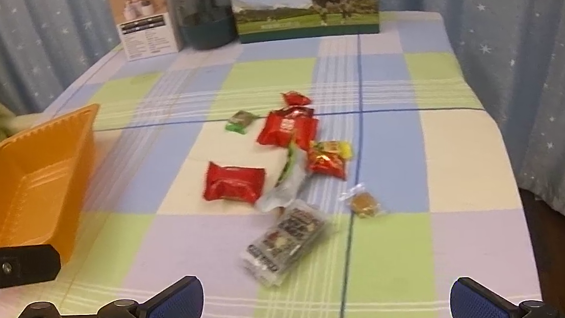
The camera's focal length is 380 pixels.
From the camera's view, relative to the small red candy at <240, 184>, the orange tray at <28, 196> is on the left.
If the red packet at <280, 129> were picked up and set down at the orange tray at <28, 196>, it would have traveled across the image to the left.
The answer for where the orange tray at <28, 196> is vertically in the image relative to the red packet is down.
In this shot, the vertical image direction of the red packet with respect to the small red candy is up.
